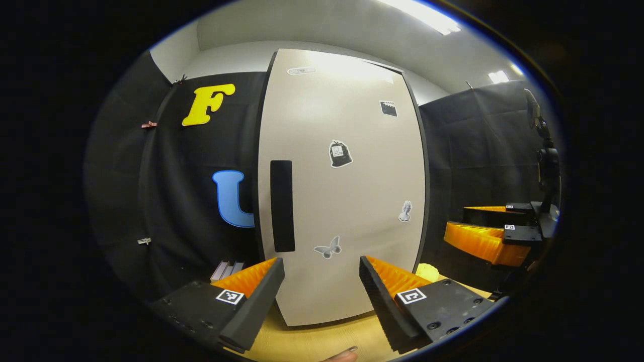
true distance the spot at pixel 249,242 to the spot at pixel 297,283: 51.4 centimeters.
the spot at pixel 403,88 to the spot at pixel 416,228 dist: 40.4 centimeters.
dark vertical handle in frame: Yes.
